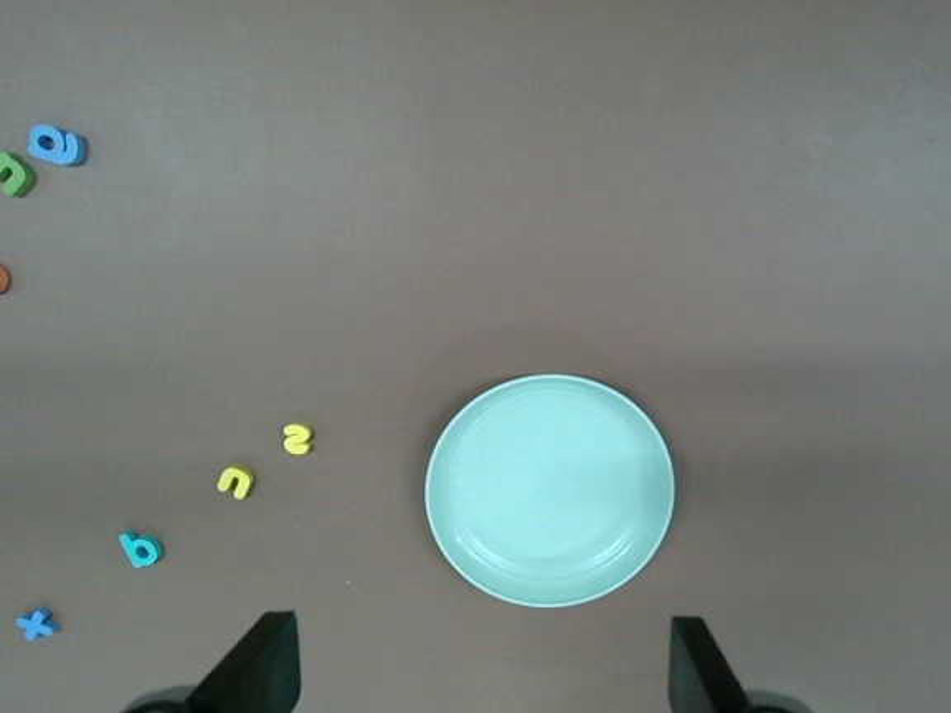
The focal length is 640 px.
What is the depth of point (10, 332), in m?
0.49
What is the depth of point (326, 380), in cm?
50.7
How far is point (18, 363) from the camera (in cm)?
49.9
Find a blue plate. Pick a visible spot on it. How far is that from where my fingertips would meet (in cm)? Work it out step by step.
Where the fingertips would meet: pixel (490, 631), depth ≈ 16.4 cm
Blue plate: pixel (552, 477), depth ≈ 52.5 cm
Forward = object depth − fingertip depth = 52.5 − 16.4 = 36.1 cm
Right of the fingertips ≈ 2.7 cm
Down from the fingertips ≈ 0.5 cm
Total distance = √(forward² + right² + down²) = √(36.1² + 2.7² + 0.5²) = 36.2 cm
